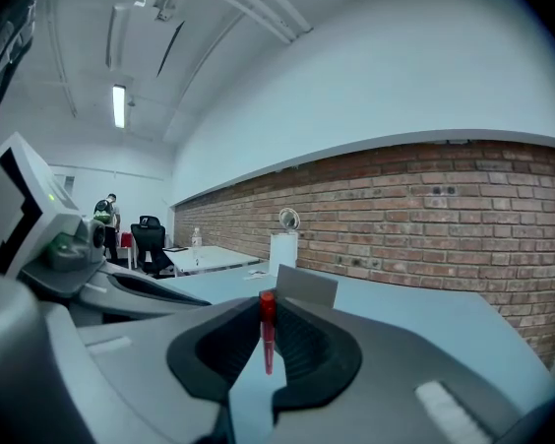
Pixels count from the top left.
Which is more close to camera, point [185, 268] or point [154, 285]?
point [154, 285]
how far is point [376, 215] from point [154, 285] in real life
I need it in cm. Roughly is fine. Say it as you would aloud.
eighty-one centimetres
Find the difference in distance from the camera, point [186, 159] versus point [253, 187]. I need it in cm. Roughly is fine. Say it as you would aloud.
one hundred thirteen centimetres
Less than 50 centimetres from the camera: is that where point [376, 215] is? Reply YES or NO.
NO
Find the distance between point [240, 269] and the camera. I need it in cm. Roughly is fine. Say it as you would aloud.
seventy-nine centimetres
